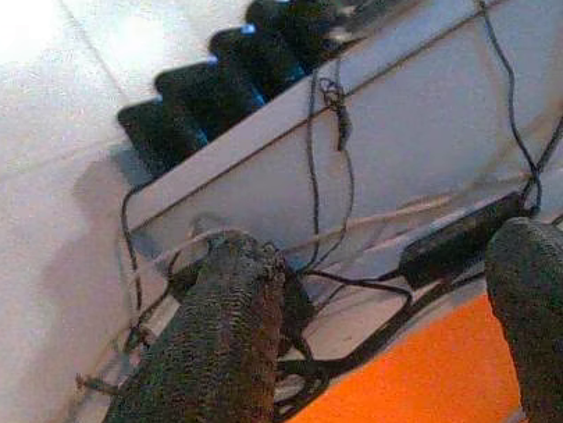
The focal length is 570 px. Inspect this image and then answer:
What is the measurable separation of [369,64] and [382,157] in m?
0.098

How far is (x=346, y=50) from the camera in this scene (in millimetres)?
544

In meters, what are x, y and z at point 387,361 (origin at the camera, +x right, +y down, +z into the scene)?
(0.058, 0.082, 0.298)

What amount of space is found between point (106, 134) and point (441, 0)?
1.798ft

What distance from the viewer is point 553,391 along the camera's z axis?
7.2 cm

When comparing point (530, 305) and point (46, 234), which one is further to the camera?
point (46, 234)

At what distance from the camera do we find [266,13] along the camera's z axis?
25.22 inches

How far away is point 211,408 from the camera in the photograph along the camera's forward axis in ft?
0.215

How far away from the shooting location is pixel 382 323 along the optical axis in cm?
52.6

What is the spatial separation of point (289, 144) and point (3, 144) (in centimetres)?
37.1

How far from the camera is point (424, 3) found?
0.494 m

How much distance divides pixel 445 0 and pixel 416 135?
0.132m

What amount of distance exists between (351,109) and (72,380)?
45.1cm

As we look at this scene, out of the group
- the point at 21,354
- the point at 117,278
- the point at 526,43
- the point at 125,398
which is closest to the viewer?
the point at 125,398

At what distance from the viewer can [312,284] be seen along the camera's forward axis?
2.178 feet

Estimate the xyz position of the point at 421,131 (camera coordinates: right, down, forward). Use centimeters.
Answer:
(14.1, -8.0, 54.9)

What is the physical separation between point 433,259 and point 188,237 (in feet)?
1.176

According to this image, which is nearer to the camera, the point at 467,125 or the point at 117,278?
the point at 467,125

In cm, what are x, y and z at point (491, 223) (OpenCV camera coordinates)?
(19.8, 1.1, 50.8)

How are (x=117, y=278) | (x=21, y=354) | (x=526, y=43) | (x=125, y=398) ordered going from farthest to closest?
(x=117, y=278)
(x=21, y=354)
(x=526, y=43)
(x=125, y=398)

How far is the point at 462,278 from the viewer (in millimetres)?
499

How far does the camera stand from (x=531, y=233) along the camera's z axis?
0.292 feet

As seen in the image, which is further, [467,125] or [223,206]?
[223,206]
